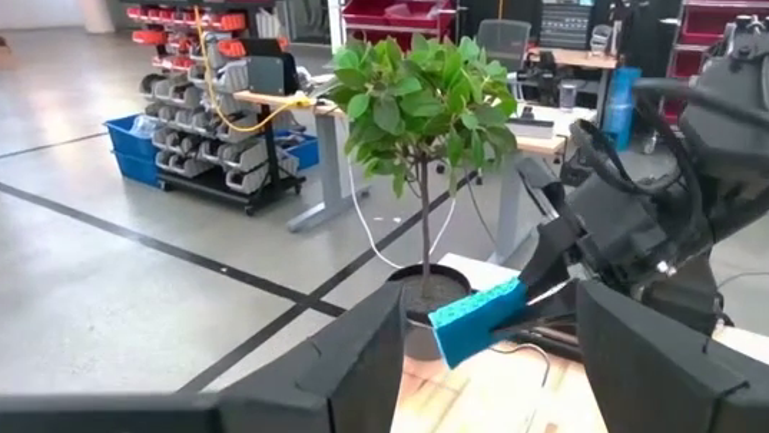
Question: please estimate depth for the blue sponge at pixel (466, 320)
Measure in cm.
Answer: 30.4 cm.

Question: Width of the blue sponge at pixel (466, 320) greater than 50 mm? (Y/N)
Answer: N.

